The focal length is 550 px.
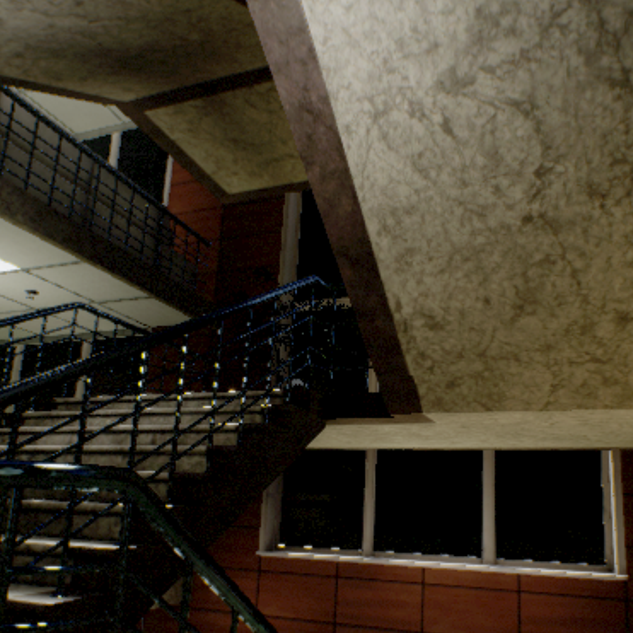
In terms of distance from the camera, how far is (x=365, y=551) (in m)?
5.91

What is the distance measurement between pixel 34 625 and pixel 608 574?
530 centimetres

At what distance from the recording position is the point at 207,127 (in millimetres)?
6764

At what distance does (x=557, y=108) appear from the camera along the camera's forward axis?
233 centimetres

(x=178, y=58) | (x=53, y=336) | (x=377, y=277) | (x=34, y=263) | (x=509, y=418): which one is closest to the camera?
(x=377, y=277)

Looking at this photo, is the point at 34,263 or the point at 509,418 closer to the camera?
the point at 509,418

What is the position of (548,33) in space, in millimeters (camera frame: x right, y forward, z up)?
(903, 2191, 1065)

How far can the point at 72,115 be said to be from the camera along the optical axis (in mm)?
9674

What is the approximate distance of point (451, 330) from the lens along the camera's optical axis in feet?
10.4

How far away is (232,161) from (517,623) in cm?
627

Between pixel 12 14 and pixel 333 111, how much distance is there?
2545 millimetres

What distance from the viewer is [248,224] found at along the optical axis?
8025mm

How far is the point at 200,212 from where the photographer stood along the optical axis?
27.8 ft

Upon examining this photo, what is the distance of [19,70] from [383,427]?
13.5 ft

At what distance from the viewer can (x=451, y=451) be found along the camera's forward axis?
595 centimetres

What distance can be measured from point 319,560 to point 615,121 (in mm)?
5309

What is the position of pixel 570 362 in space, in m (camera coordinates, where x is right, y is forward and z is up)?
(1.51, 3.07, -0.28)

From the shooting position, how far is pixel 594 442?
15.4ft

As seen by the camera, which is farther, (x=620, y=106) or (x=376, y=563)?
(x=376, y=563)

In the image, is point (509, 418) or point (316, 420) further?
point (316, 420)

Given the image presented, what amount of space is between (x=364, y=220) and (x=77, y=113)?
8.18 meters

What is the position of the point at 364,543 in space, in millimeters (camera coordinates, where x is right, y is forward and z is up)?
(561, 5949, -2627)

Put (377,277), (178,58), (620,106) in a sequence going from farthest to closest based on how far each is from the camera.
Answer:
1. (178,58)
2. (377,277)
3. (620,106)
